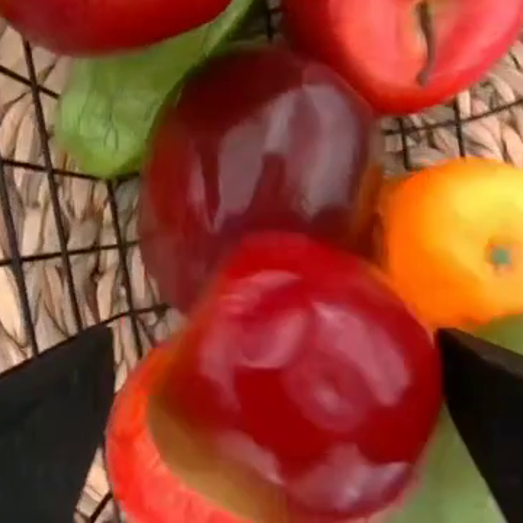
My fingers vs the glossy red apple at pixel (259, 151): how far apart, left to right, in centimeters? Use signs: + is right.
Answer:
-0.5
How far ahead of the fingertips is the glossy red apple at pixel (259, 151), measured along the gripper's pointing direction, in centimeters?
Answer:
3.1
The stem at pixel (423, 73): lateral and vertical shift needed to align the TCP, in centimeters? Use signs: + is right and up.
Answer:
(4.6, 6.0)
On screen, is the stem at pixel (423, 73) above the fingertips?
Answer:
yes
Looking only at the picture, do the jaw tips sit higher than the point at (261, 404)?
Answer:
yes
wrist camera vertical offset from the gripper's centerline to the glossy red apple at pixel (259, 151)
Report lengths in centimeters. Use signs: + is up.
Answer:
4.0
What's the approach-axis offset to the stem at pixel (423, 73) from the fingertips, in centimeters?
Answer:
6.0
